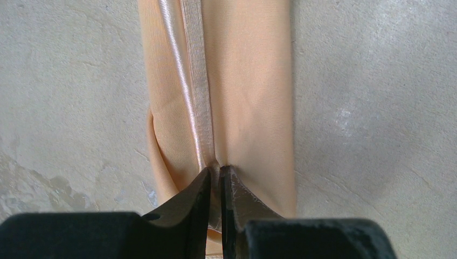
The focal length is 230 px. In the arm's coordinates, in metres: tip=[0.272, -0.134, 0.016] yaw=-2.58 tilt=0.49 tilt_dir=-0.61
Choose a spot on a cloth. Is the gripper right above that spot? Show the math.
Cloth: pixel (246, 25)
Spot straight below the gripper: (222, 164)
Error right in the picture: about 0.013 m
Error up in the picture: about 0.085 m
Picture right, in the arm's axes = (cos(yaw), sin(yaw)) = (cos(-2.58), sin(-2.58)) = (-0.846, -0.533)
Picture up, in the arm's axes = (-sin(yaw), cos(yaw)) = (0.533, -0.846)
Move = error right * picture right + error up * picture up = 0.013 * (-0.846, -0.533) + 0.085 * (0.533, -0.846) = (0.034, -0.079) m
Goal = tip + move = (0.272, -0.134) + (0.034, -0.079) = (0.306, -0.213) m
Distance to move = sqrt(0.034^2 + (-0.079)^2) = 0.086 m
Lined up (within 0.02 m)? 0.086 >= 0.02, so no
